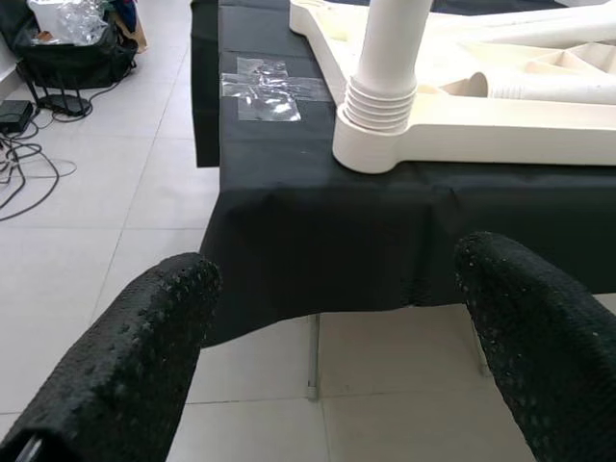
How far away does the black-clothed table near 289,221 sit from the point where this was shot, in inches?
About 10.4 in from the camera.
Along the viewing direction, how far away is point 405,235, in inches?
I'd estimate 10.9 in.
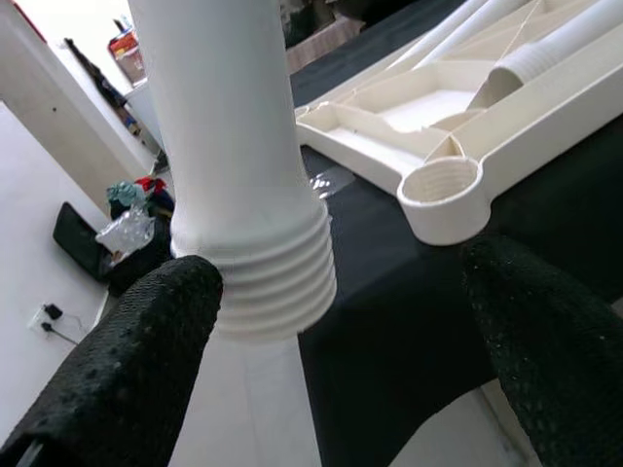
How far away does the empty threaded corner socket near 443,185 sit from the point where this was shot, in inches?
About 10.0 in from the camera.
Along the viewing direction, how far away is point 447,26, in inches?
I'd estimate 20.1 in.
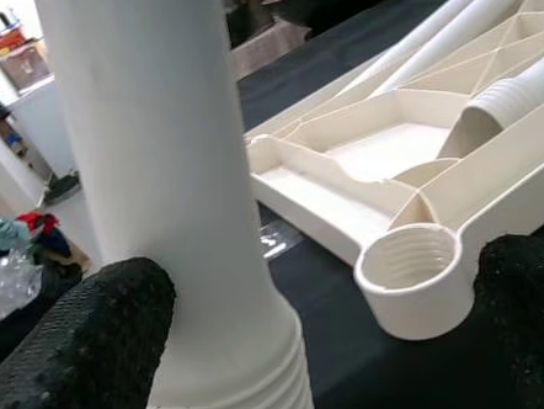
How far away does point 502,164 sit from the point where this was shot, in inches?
About 10.7 in from the camera.
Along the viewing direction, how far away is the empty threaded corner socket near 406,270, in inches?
I'd estimate 9.4 in.
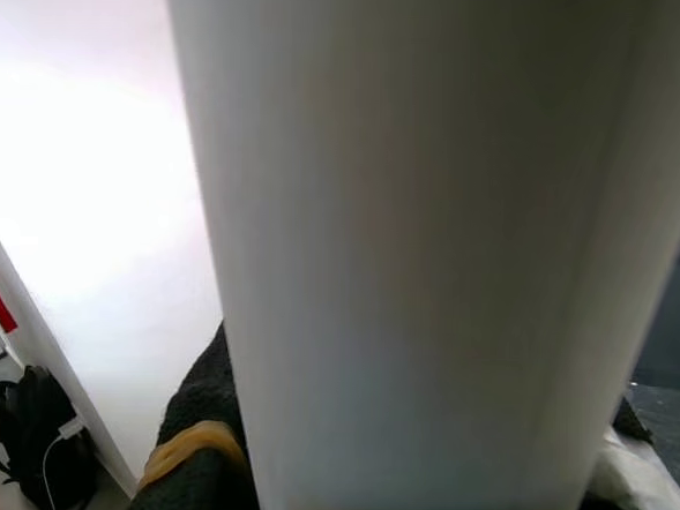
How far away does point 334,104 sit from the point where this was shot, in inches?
About 1.9 in from the camera.
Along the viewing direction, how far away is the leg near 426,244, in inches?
I'd estimate 2.0 in.
